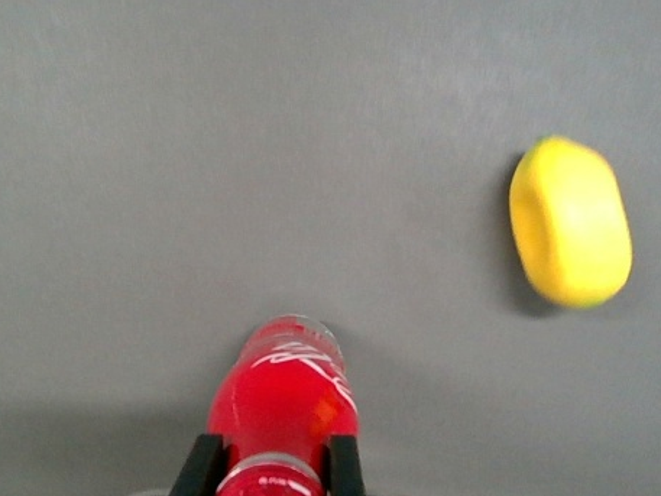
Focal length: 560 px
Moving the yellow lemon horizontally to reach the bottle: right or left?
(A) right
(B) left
B
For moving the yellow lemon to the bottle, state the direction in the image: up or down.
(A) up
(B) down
B
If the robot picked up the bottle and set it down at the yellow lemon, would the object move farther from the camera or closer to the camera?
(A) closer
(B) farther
B
